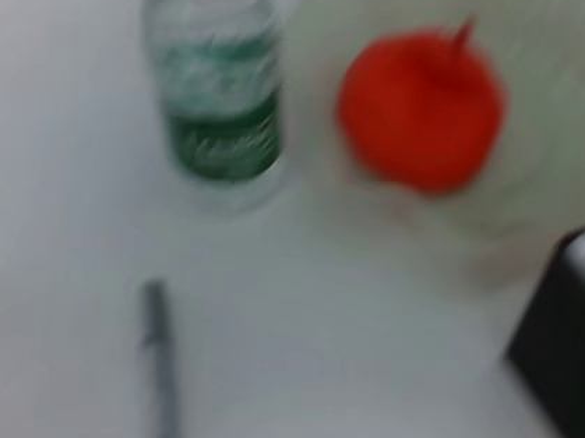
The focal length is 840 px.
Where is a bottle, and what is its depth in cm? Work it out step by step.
Location: (210, 17)
Opposite edges: (149, 65), (276, 58)
Size in pixels = √((276 - 149)² + (65 - 58)²) = 127 px
Actual size ≈ 5.4 cm
Distance from the camera = focal length × actual size / size in pixels = 840 × 5.4 / 127 = 35.7 cm
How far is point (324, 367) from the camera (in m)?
0.395
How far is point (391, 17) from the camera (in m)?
0.474
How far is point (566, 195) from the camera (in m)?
0.446
